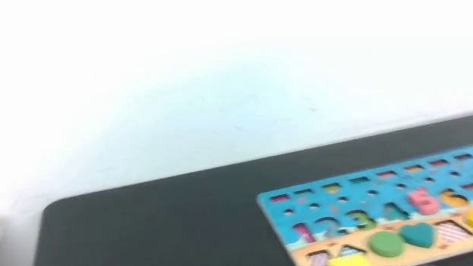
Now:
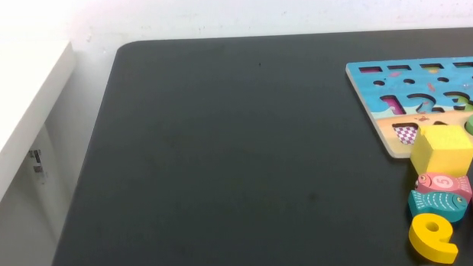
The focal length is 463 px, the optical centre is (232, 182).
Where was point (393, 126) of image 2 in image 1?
[308, 255]
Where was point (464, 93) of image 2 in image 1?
[363, 210]
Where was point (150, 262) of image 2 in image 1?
out of view
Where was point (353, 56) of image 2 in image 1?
[262, 186]
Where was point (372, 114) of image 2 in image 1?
[288, 246]
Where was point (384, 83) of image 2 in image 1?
[293, 211]
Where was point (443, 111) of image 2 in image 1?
[348, 232]
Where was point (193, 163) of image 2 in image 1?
out of view
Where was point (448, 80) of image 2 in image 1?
[347, 199]
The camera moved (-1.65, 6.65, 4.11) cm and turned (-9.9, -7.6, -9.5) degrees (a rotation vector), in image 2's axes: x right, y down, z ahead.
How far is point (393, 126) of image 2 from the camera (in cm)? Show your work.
In image 1: (308, 255)
Lens distortion: small
Without the rotation = (308, 255) rotated by (9.9, 7.6, 9.5) degrees = (364, 192)
Parallax in y = 192 − 126 = 66 px
Pixels from centre = 192 − 182 = 10 px
Depth = (focal length × move down − pixels from centre × move ahead) ÷ parallax = (463 × 6.65 − 10 × 4.11) ÷ 66 = (3078.95 − 41.1) ÷ 66 = 3037.85 ÷ 66 = 46.0 cm
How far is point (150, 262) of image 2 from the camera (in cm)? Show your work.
In image 1: out of view, so can't triangulate
Depth by eye ≈ 32.5 cm
